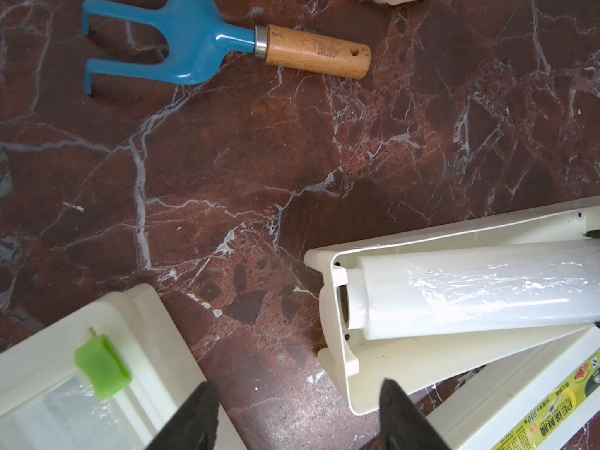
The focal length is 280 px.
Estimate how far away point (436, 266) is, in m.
0.170
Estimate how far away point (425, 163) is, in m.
0.249
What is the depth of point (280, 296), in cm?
21.5
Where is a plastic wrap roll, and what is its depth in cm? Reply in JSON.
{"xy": [535, 284], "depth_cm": 17.3}
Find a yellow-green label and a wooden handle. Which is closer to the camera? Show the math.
Yellow-green label: pixel (543, 419), depth: about 24.5 cm
Wooden handle: pixel (300, 49), depth: about 19.6 cm
Compare the depths: 19.6 < 24.5
Answer: wooden handle
